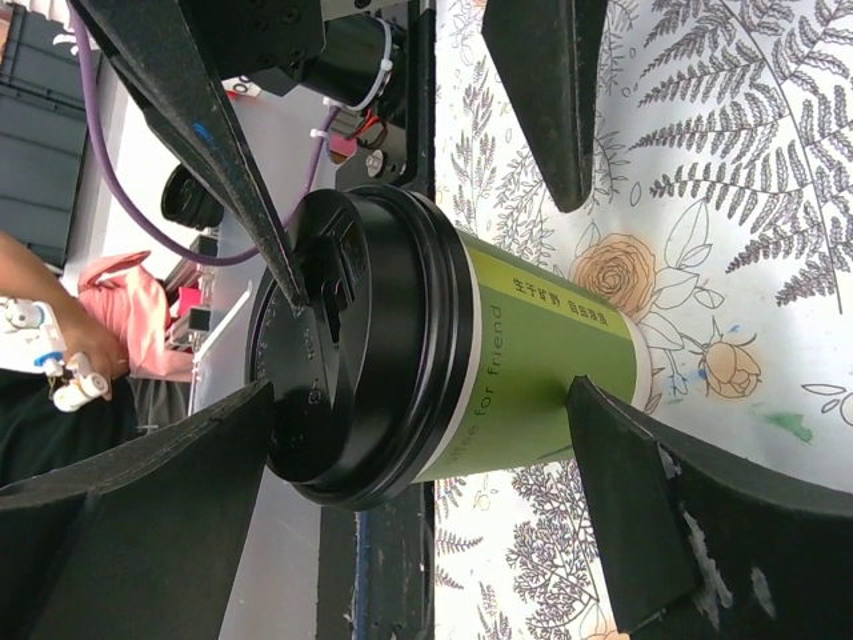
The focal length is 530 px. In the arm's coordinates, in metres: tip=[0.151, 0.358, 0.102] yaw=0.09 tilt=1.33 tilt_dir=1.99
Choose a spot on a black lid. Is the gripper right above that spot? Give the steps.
Black lid: pixel (365, 370)
Where the gripper would land: (422, 393)
Error right in the image ≈ 0.024 m (as if seen from straight overhead; perspective puts the point's pixel left of the landing spot)
Error up in the image ≈ -0.001 m
Image right, in the arm's axes = (cos(yaw), sin(yaw)) = (cos(0.09), sin(0.09)) = (0.996, 0.090)
Image up, in the arm's axes = (-sin(yaw), cos(yaw)) = (-0.090, 0.996)
Move = error right · image right + error up · image up = 0.024 · (0.996, 0.090) + (-0.001) · (-0.090, 0.996) = (0.024, 0.001) m
New position = tip + move = (0.151, 0.358) + (0.024, 0.001) = (0.175, 0.359) m
Distance to move = √(0.024² + 0.001²) = 0.024 m
Lined up (within 0.02 m)? 0.024 ≥ 0.02, so no
